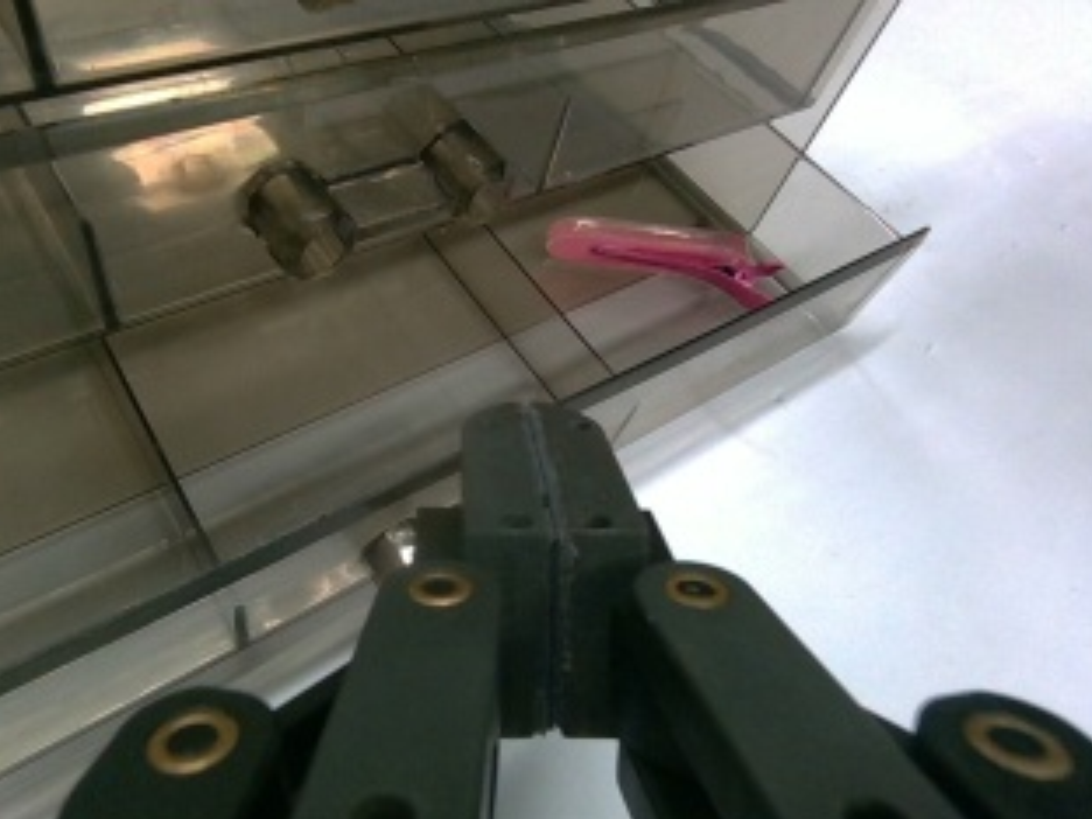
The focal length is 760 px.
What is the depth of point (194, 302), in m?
0.103
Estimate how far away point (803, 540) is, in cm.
14.6
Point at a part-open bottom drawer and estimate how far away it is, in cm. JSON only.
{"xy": [411, 376], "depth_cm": 15.6}
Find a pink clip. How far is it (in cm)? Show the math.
Position in the image: (663, 257)
Endpoints: (553, 223), (771, 277)
Size in pixels = sqrt((771 - 553)^2 + (277 - 223)^2) = 225 px
Actual size ≈ 5.5 cm
Depth = focal length * actual size / size in pixels = 760 * 5.5 / 225 = 18.6 cm
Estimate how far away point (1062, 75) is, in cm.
29.0
